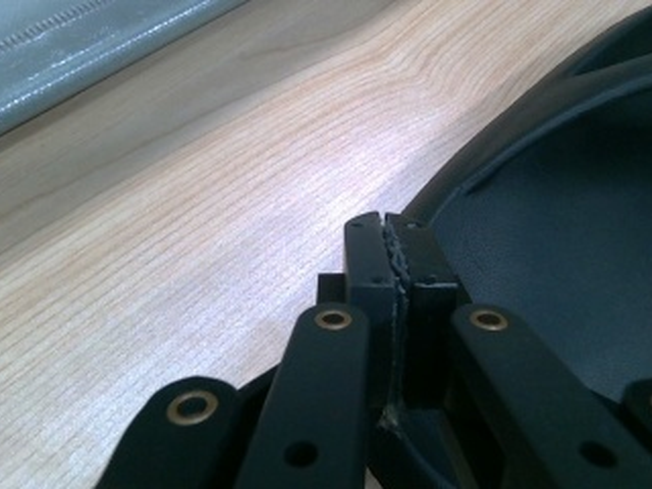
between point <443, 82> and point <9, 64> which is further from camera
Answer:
Point <443, 82>
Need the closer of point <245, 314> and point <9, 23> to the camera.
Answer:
Point <245, 314>
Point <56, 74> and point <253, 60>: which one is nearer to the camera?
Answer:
Point <56, 74>
